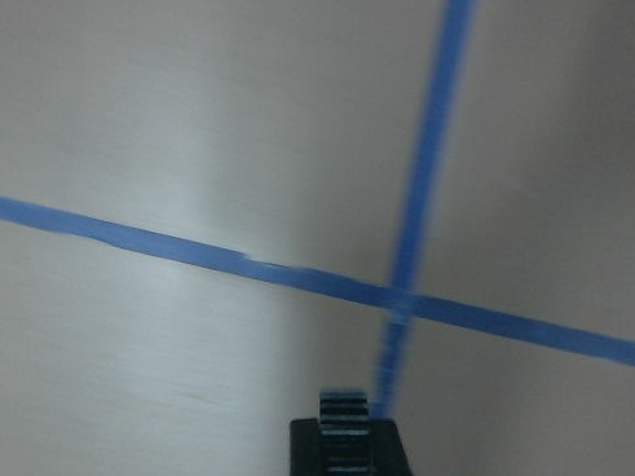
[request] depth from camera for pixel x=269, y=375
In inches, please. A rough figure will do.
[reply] 11 inches
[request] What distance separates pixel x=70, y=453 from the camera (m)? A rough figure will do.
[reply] 0.30 meters
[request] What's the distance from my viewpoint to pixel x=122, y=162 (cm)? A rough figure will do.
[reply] 26 centimeters
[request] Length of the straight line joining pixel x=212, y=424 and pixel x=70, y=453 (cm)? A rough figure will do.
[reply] 8 centimeters
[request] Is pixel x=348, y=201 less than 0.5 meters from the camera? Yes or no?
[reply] yes
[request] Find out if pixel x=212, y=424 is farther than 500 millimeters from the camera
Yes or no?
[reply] no
